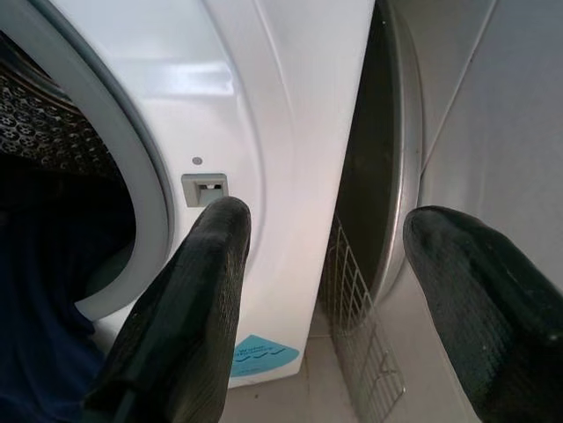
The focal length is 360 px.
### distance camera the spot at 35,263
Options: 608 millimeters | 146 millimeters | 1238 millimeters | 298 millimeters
298 millimeters

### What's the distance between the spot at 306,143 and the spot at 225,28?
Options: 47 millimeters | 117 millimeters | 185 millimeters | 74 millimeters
74 millimeters

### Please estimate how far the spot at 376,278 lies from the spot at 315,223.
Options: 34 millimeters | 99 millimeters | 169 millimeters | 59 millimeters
169 millimeters

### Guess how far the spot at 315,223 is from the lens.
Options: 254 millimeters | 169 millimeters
254 millimeters

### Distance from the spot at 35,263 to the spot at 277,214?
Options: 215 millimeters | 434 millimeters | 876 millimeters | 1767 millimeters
215 millimeters

